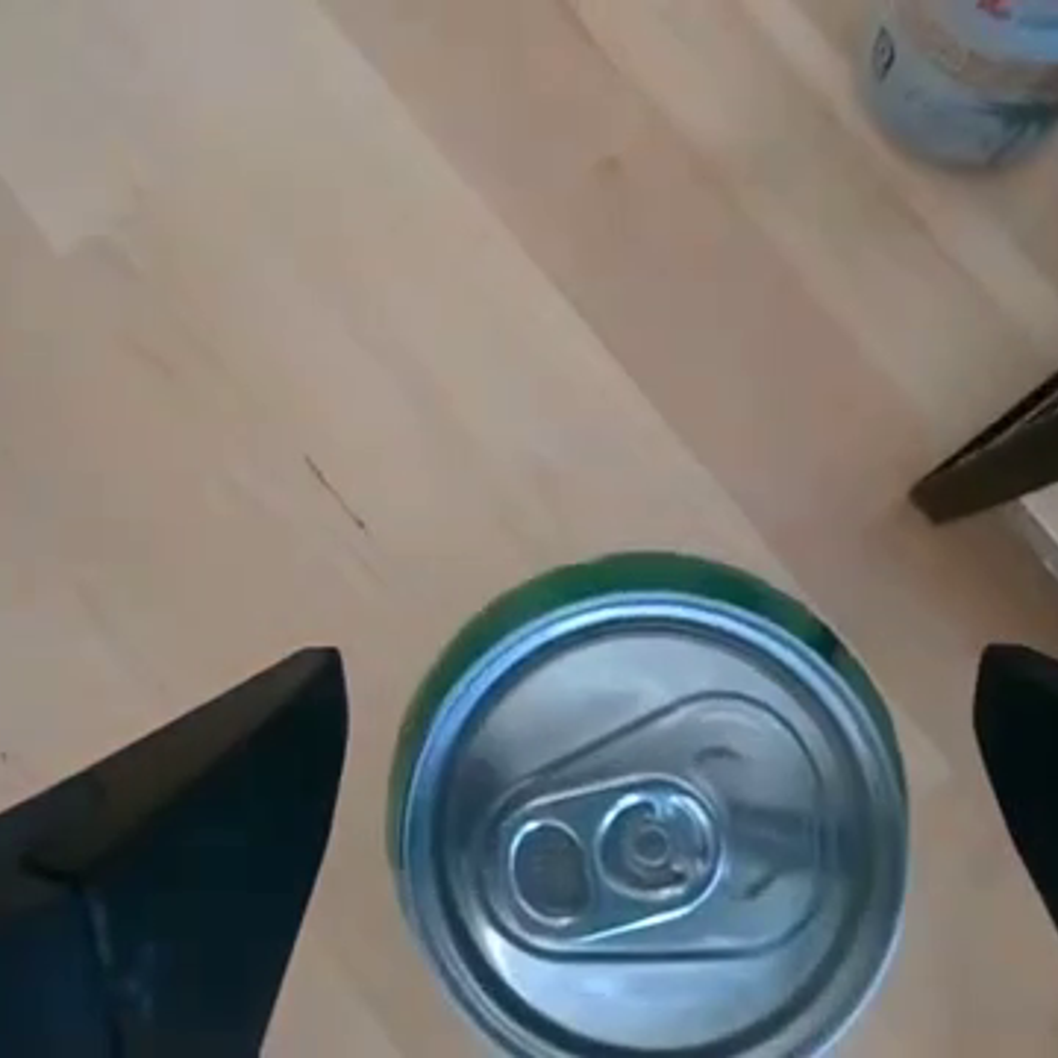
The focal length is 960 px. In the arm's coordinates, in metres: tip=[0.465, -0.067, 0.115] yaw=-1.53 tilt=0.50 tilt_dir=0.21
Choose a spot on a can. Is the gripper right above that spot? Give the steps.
Can: at (653, 818)
Where the gripper would land: (669, 694)
Offset right in the image ≈ -0.002 m
Offset up in the image ≈ -0.013 m
Image right, in the arm's axes = (cos(yaw), sin(yaw)) = (cos(-1.53), sin(-1.53)) = (0.041, -0.999)
Image up, in the arm's axes = (-sin(yaw), cos(yaw)) = (0.999, 0.041)
Move = offset right × image right + offset up × image up = -0.002 × (0.041, -0.999) + (-0.013) × (0.999, 0.041) = (-0.013, 0.001) m
New position = tip + move = (0.465, -0.067) + (-0.013, 0.001) = (0.452, -0.066) m
Length of the move = √((-0.013)² + 0.001²) = 0.013 m
Lined up (within 0.02 m)? 0.013 < 0.02, so yes
